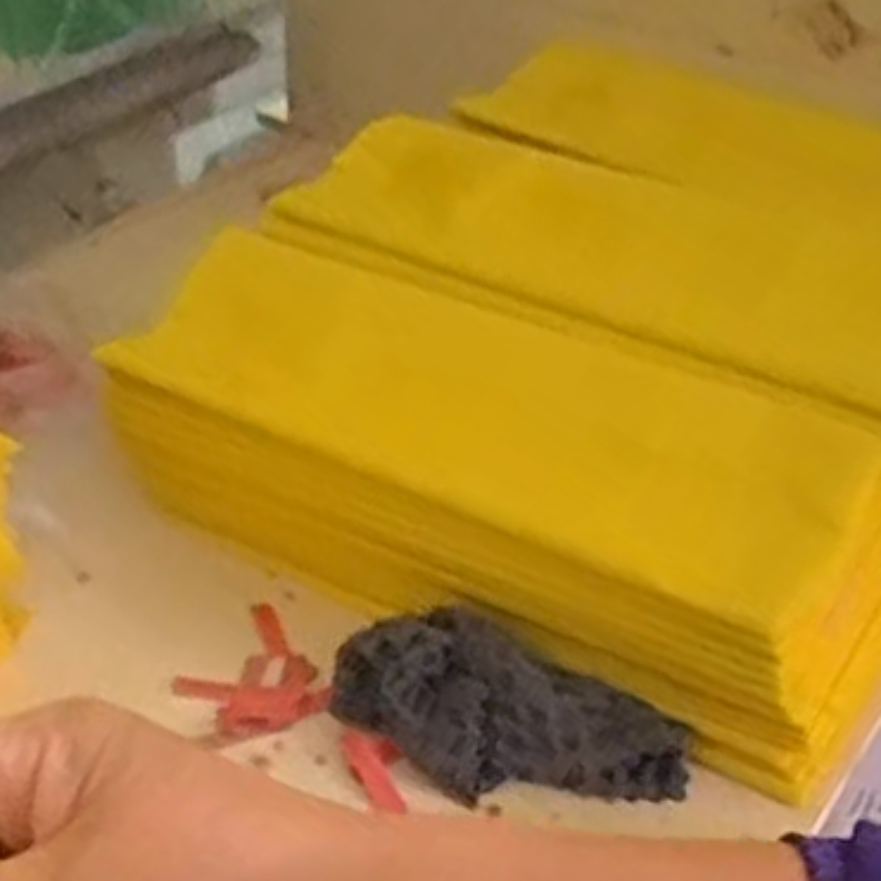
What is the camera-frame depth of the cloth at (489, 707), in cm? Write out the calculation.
Opposite edges: (364, 627), (677, 802)
Actual size parallel to the image plane ≈ 15.7 cm
Apparent size = sqrt((677 - 364)^2 + (802 - 627)^2) = 359 px
Focal length ≈ 1440 px
Depth = focal length * actual size / apparent size = 1440 * 15.7 / 359 = 63.0 cm
